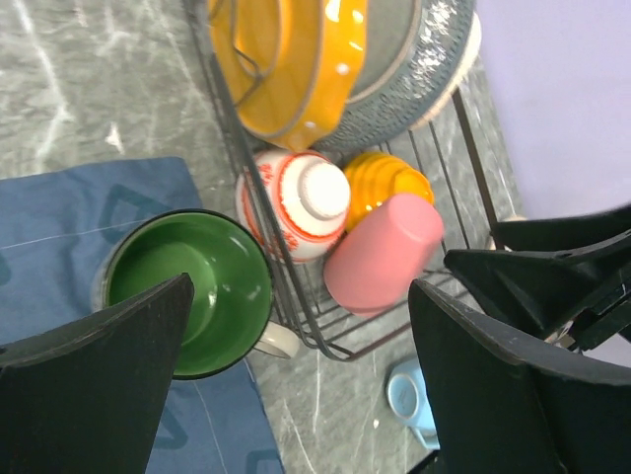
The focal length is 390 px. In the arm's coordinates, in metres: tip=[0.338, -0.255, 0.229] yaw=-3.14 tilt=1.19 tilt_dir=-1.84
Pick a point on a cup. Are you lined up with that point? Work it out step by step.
Cup: at (371, 269)
Spot straight below the gripper: (165, 306)
Offset right in the picture ~ 0.140 m
Offset up in the picture ~ 0.034 m
Picture right, in the arm's axes = (cos(yaw), sin(yaw)) = (cos(-3.14), sin(-3.14)) = (-1.000, -0.002)
Picture up, in the arm's axes = (-sin(yaw), cos(yaw)) = (0.002, -1.000)
Move = offset right * picture right + offset up * picture up = 0.140 * (-1.000, -0.002) + 0.034 * (0.002, -1.000) = (-0.140, -0.034) m
New position = tip + move = (0.338, -0.255) + (-0.140, -0.034) = (0.198, -0.289) m
Length of the move = sqrt((-0.140)**2 + (-0.034)**2) = 0.144 m
Lined up (within 0.02 m)? 0.144 >= 0.02, so no
